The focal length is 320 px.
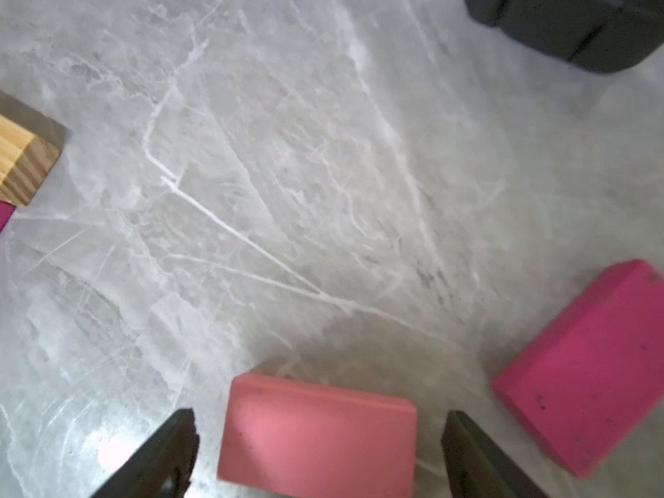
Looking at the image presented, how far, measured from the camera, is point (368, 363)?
0.118 metres

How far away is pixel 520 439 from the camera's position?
0.362ft

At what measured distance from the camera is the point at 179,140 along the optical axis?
0.141 metres

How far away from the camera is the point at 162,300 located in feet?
0.417

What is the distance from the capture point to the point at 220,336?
0.123 meters

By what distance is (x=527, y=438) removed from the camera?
110 millimetres

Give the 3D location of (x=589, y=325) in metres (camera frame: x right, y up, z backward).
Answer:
(0.079, -0.022, -0.102)

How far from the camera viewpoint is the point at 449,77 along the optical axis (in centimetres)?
13.9

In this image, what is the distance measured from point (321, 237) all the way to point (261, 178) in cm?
3.6

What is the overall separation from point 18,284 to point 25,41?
4.72 inches

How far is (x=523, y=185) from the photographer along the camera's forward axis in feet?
0.419

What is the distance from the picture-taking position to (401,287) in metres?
0.123

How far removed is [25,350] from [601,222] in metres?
0.231

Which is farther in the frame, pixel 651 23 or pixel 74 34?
pixel 74 34

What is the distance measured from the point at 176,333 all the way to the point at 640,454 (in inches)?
6.44

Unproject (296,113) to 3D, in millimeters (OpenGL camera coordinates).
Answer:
(-16, 56, -140)

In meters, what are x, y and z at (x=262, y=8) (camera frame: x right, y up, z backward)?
(-0.034, 0.109, -0.153)

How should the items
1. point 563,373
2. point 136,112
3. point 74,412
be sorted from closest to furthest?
point 563,373 → point 74,412 → point 136,112

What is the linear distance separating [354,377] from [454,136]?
0.320ft

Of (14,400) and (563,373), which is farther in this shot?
(14,400)

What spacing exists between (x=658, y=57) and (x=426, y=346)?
14.5cm

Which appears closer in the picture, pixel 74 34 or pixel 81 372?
pixel 81 372

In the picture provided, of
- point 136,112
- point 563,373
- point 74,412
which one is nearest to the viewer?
point 563,373
